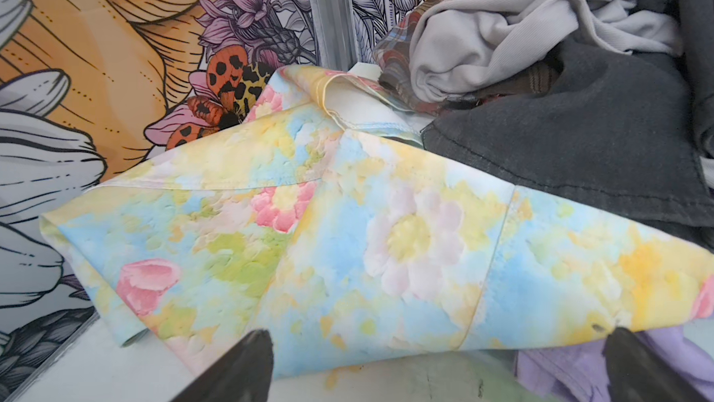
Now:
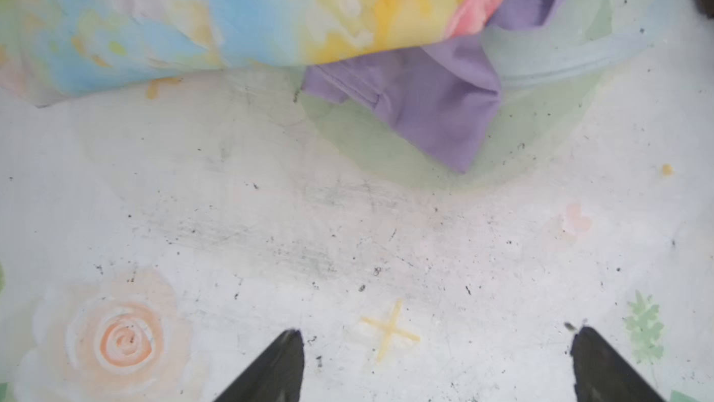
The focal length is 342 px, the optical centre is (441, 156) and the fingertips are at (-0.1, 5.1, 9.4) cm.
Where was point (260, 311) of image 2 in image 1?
out of view
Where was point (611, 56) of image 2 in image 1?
out of view
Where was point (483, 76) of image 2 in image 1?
[706, 366]
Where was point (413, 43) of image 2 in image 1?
[663, 323]
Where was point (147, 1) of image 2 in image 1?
[423, 284]
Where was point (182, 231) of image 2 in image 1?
out of view
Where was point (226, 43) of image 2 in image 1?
[484, 323]
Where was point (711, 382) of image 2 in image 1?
out of view
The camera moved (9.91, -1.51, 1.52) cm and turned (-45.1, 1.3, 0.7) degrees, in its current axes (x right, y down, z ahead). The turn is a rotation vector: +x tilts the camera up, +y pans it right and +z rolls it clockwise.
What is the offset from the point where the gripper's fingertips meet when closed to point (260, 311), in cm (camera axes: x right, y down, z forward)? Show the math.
Match in image 1: out of view, so can't triangulate
Depth by eye ≈ 18.2 cm
Right of the camera ≈ -9.6 cm
Down from the camera ≈ 7.7 cm
From the fingertips = (right, down, depth) − fingertips = (-9.6, 7.7, 18.2) − (-0.1, 5.1, 9.4) = (-9.5, 2.6, 8.8) cm
Would closing now pinch that exact spot? no
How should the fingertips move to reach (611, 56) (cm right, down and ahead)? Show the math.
Match in image 1: out of view, so can't triangulate
Depth by eye ≈ 20.2 cm
Right of the camera ≈ 10.1 cm
Down from the camera ≈ -5.6 cm
From the fingertips = (right, down, depth) − fingertips = (10.1, -5.6, 20.2) − (-0.1, 5.1, 9.4) = (10.2, -10.7, 10.8) cm
Would closing now pinch that exact spot? no
